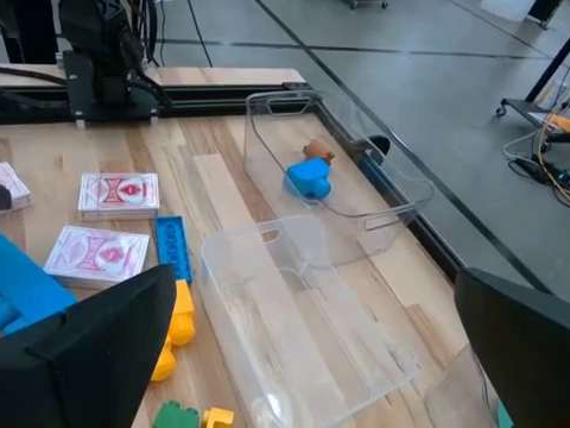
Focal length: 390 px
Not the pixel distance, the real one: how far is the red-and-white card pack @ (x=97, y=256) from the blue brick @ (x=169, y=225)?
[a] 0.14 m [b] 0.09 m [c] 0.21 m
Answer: [b] 0.09 m
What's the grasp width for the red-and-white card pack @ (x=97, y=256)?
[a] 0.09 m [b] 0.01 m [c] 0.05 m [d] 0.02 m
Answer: [a] 0.09 m
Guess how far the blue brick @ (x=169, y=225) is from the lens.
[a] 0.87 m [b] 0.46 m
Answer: [b] 0.46 m
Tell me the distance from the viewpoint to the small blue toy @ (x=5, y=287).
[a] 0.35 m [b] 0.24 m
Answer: [a] 0.35 m
